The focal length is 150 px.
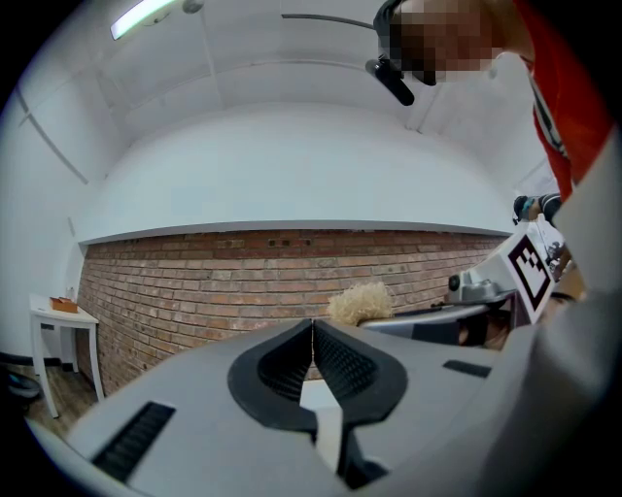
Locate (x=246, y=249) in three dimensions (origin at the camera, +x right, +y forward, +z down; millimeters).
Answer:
(-351, 755, 10)

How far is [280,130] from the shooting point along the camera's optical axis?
99.9 centimetres

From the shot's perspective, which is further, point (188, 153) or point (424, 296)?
point (188, 153)

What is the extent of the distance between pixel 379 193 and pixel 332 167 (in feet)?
1.092

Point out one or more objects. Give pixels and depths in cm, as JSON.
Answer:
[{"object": "brick wall", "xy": [193, 281], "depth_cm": 67.1}]

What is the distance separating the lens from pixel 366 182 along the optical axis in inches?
32.63

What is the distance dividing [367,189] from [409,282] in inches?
23.80

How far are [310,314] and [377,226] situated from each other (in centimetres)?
58.6

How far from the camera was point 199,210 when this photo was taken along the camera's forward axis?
67.4cm

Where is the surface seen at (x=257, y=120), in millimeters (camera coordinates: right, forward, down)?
(-505, 1063, -1189)

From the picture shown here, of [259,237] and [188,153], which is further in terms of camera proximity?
[188,153]

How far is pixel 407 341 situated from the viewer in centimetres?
6.2

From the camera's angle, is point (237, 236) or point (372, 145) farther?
point (372, 145)

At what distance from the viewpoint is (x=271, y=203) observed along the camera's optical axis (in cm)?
71.5

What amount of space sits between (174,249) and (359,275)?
1.121m

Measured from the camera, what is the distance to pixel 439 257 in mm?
829

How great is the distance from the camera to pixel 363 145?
1004mm

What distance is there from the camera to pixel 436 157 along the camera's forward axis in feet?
3.708
